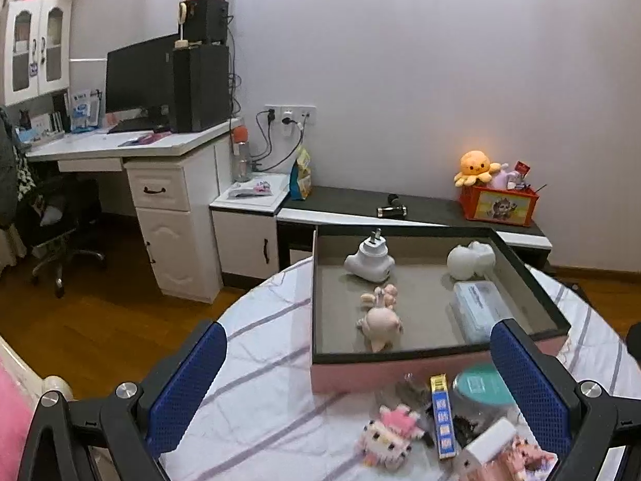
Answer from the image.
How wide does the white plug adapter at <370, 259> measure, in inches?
2.2
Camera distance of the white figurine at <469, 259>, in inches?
16.7
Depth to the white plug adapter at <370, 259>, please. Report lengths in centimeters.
42.1
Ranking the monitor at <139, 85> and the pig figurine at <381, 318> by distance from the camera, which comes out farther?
monitor
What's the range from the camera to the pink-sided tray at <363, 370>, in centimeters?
26.6
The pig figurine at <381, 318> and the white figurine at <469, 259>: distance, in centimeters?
17.6
